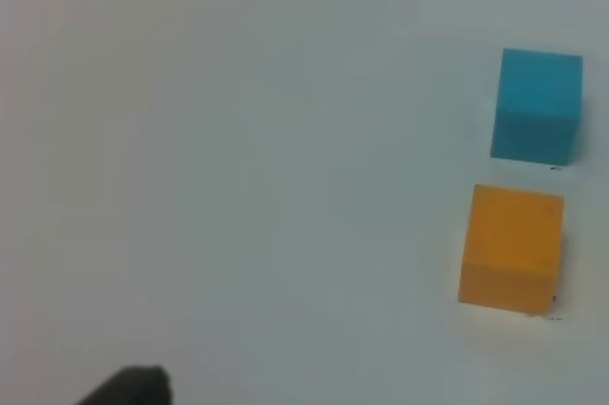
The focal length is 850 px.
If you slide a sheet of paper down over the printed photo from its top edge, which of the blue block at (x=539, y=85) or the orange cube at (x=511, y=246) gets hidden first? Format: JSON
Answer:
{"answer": "the blue block"}
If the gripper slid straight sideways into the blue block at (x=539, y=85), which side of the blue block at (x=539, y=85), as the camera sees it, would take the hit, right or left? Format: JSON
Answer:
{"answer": "left"}
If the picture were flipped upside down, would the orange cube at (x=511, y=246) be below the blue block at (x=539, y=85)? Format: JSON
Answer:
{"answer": "no"}
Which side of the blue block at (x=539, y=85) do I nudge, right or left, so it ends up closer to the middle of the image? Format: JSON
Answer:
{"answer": "right"}
